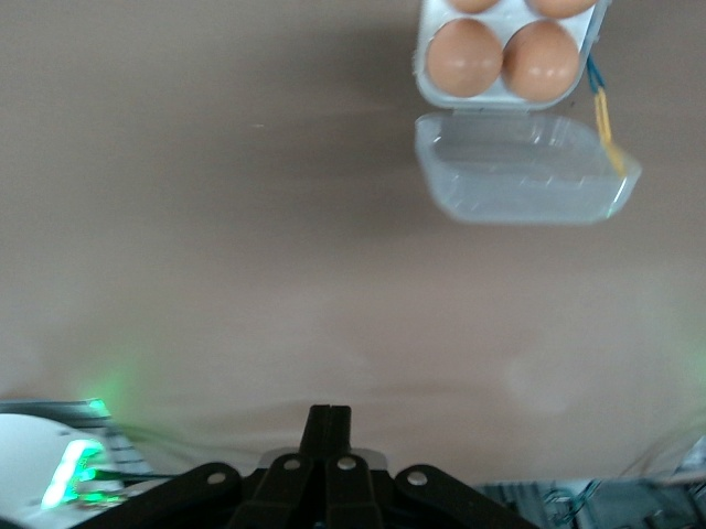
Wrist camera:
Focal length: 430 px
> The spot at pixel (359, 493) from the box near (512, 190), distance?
15.1 cm
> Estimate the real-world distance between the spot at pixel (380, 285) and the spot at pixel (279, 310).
10.5 cm
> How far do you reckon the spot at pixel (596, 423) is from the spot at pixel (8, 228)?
71.5 cm
